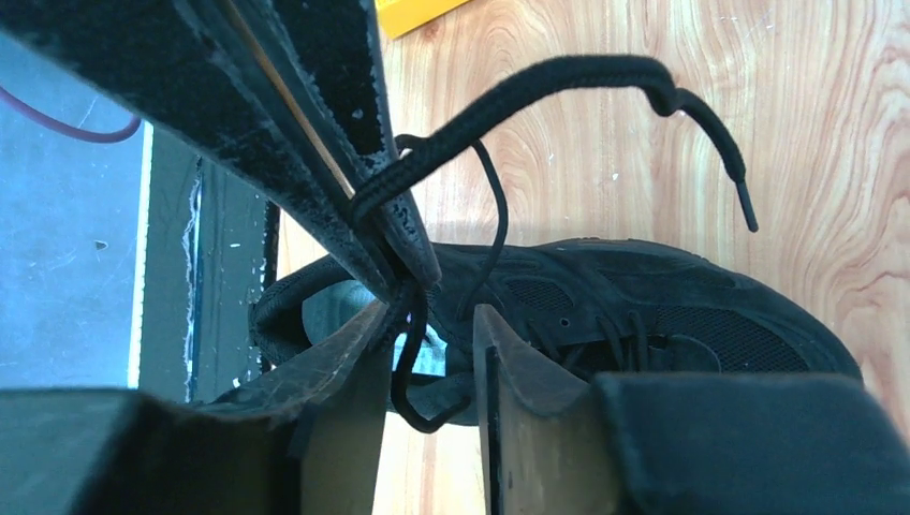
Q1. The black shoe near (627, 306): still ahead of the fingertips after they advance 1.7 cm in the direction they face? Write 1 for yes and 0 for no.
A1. 1

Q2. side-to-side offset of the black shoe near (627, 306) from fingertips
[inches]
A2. For the black shoe near (627, 306): 3.3 in to the right.

